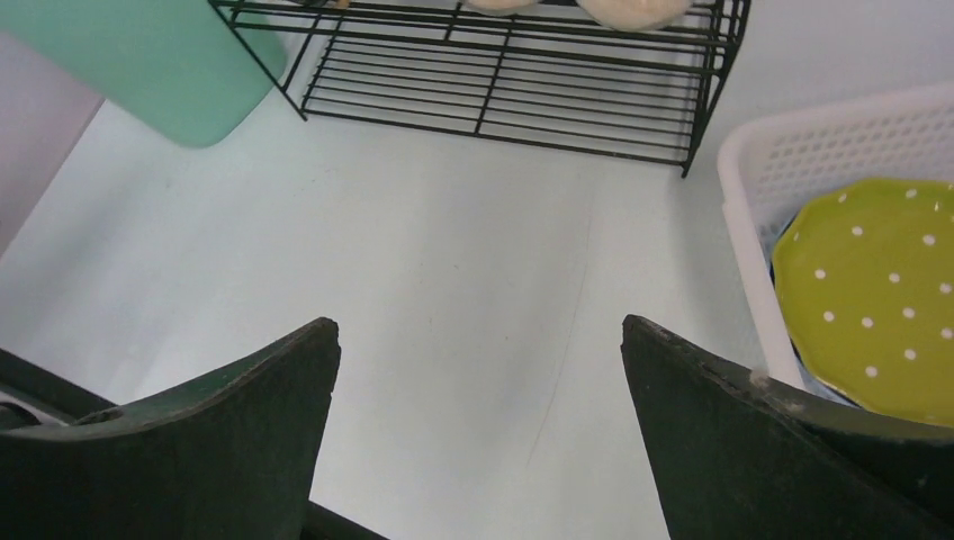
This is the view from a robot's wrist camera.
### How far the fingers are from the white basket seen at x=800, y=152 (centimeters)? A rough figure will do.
Approx. 35 centimeters

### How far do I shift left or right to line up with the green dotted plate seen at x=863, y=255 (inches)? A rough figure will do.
Right: 12 inches

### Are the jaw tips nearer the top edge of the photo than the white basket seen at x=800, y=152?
No

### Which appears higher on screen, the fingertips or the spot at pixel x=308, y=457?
The fingertips

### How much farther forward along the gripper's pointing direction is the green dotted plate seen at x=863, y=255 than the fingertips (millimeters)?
Approx. 170 millimeters

